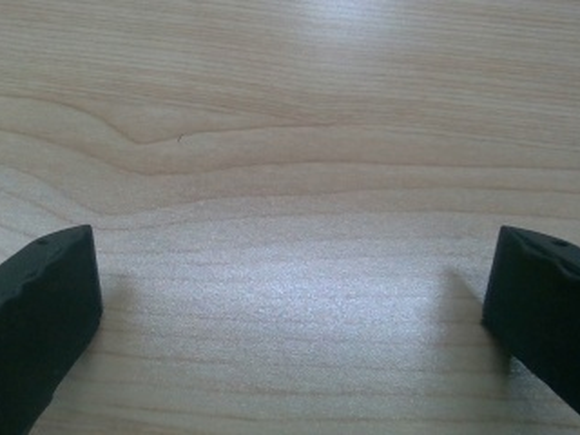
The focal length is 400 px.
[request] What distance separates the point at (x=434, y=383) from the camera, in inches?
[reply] Estimated at 4 in.
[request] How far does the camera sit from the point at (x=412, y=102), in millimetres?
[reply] 131 mm.
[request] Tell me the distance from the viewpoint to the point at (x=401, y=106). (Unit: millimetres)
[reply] I'd estimate 129 mm.
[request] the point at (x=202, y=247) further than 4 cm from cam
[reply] yes
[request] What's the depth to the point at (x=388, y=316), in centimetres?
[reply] Roughly 10 cm from the viewpoint.
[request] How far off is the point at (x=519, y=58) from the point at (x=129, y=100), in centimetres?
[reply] That's roughly 13 cm.
